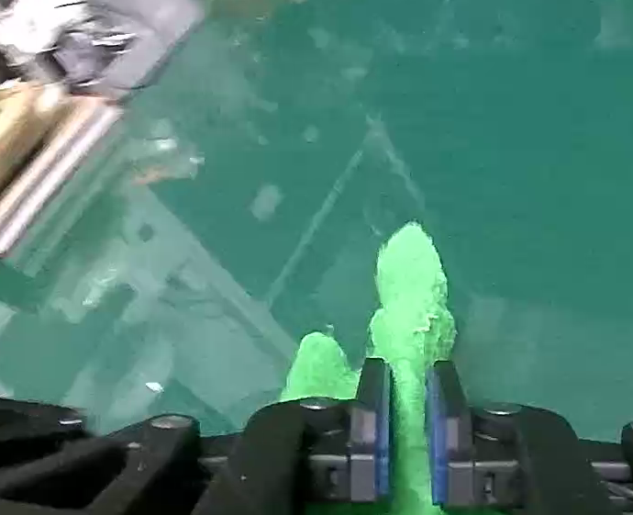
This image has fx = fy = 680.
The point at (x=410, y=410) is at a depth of 12.9 centimetres.
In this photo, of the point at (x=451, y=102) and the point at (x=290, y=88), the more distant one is the point at (x=290, y=88).
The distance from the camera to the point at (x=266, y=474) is 8.1 centimetres.
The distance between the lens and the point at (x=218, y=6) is 55.9 centimetres.
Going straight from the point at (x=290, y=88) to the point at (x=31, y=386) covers 23.0 centimetres.
